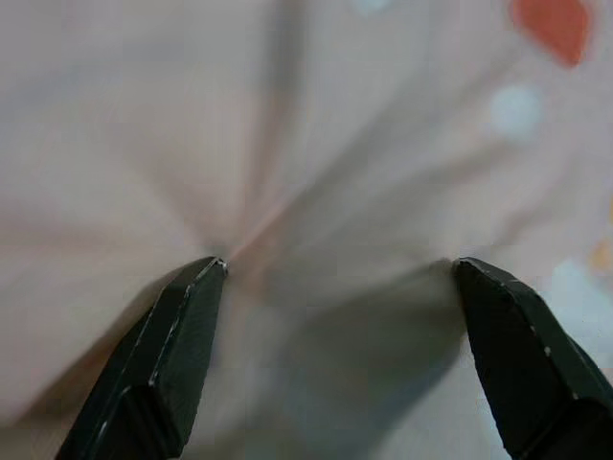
Camera distance of the point at (380, 66)?
Options: 241 millimeters | 110 millimeters
Answer: 110 millimeters
How far off is the point at (380, 66) from the point at (365, 402)?
Options: 48 millimeters | 91 millimeters
Answer: 91 millimeters
How far is the point at (529, 362) from where the picture was taken?
Options: 145 millimeters | 74 millimeters | 38 millimeters
Answer: 74 millimeters
Tell me how far into the scene the point at (482, 279) sits, measured from the camera.
Options: 94 millimeters | 183 millimeters | 358 millimeters | 48 millimeters
Answer: 94 millimeters
what is distance between the point at (210, 101) and the point at (510, 344)
Options: 183 millimeters | 92 millimeters
Answer: 92 millimeters
How far into the scene is the point at (365, 402), counting from the camera?
Options: 204 millimeters | 99 millimeters | 48 millimeters | 23 millimeters
Answer: 99 millimeters
The point at (97, 250) is how far from the point at (482, 279)?
Options: 93 millimeters | 53 millimeters | 160 millimeters
Answer: 93 millimeters
Of the two, the point at (210, 101) and the point at (510, 344), which one is farther back?
Options: the point at (510, 344) | the point at (210, 101)
Answer: the point at (210, 101)
